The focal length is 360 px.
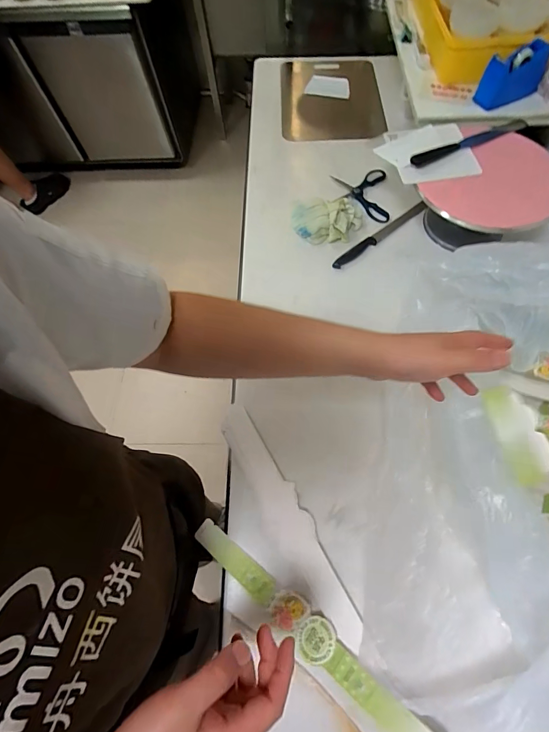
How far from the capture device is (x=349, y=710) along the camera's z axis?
49.7 centimetres

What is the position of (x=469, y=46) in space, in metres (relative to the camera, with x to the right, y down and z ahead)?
(0.416, -0.683, 0.722)

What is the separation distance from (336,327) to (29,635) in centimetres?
33.3

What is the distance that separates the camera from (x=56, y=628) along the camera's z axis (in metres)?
0.283

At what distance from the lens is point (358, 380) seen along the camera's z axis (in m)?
0.641

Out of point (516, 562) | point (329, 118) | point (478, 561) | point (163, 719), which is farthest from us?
point (329, 118)

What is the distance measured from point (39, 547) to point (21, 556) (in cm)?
1.1

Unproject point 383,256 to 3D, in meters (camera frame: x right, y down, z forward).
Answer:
(0.247, -0.250, 0.795)

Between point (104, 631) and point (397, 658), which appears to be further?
point (397, 658)

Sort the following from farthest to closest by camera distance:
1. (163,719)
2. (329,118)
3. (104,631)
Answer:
(329,118)
(104,631)
(163,719)

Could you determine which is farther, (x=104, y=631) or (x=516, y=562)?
(x=516, y=562)

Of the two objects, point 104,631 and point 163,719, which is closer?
point 163,719

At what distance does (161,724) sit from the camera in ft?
0.904

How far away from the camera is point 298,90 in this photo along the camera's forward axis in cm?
104.8

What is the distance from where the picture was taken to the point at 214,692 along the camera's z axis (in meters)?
0.289

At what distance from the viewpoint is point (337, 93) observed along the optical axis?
1045 millimetres

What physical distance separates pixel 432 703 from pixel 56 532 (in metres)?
0.496

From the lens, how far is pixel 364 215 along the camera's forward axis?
0.824 m

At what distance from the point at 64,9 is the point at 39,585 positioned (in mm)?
2169

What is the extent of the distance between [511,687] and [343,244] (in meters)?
0.759

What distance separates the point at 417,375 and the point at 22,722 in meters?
0.386

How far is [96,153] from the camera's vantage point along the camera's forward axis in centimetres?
200.1

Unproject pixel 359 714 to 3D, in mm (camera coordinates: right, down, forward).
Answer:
(112, 450, 489)
